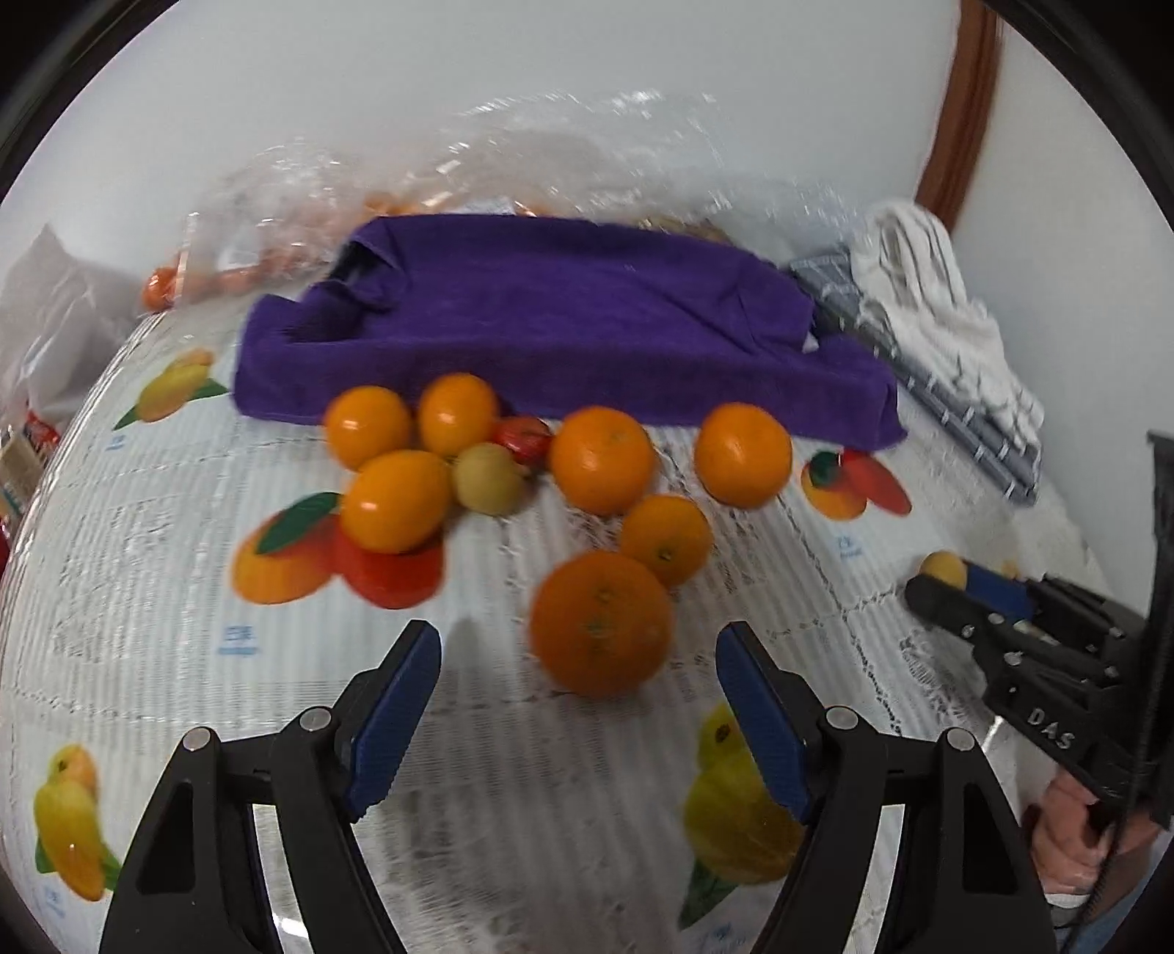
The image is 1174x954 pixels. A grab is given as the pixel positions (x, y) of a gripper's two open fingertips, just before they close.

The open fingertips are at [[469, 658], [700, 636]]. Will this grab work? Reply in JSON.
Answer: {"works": true}

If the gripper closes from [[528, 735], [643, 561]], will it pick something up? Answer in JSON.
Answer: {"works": true}

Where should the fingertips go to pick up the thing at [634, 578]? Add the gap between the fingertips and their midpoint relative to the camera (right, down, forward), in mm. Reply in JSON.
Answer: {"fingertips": [[498, 600], [690, 681]], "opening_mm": 62, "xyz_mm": [4, 39, 129]}

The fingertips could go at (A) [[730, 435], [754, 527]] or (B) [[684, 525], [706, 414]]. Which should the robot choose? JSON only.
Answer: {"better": "A", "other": "blocked"}

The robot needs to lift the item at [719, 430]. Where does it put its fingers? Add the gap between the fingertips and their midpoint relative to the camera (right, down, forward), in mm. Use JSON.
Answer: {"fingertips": [[666, 426], [790, 536]], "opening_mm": 73, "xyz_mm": [61, -14, 181]}

